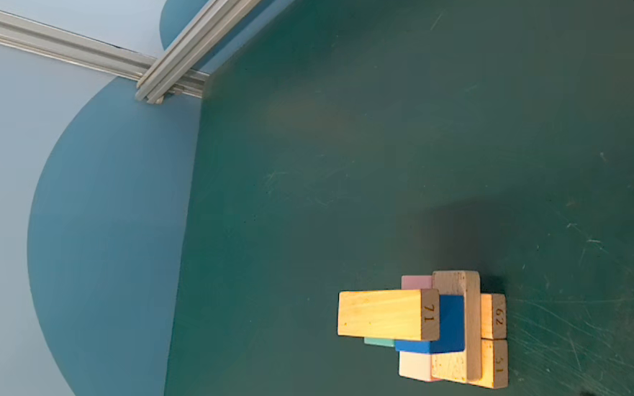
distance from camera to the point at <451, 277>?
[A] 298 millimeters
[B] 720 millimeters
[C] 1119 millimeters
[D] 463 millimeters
[A] 298 millimeters
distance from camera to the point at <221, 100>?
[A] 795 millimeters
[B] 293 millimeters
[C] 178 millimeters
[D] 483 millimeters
[A] 795 millimeters
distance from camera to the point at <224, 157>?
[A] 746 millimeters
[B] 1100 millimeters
[A] 746 millimeters
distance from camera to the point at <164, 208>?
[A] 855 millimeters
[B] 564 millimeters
[A] 855 millimeters
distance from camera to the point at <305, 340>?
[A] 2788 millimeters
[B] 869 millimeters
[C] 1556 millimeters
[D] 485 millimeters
[D] 485 millimeters
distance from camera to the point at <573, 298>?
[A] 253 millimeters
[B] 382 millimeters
[A] 253 millimeters
